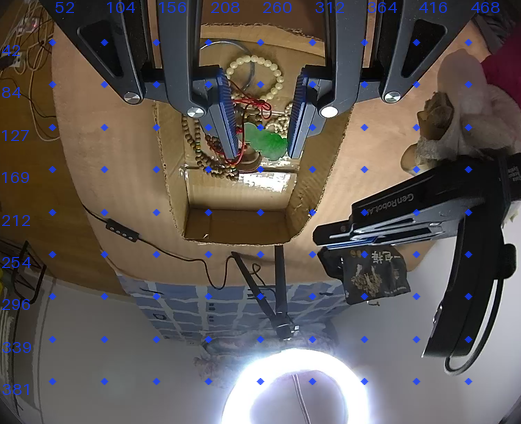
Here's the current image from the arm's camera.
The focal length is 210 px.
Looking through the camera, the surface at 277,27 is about 11.5 centimetres away.
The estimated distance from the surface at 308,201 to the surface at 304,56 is 18.0 centimetres.
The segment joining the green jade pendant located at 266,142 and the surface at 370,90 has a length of 6.4 centimetres.
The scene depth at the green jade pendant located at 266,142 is 11.5 centimetres.
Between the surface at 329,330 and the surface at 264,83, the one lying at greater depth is the surface at 329,330.
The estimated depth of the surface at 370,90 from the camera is 6.3 centimetres.
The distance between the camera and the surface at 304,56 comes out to 17.9 centimetres.
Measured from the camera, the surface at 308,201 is 27.7 centimetres away.
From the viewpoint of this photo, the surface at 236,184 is 29.4 centimetres away.
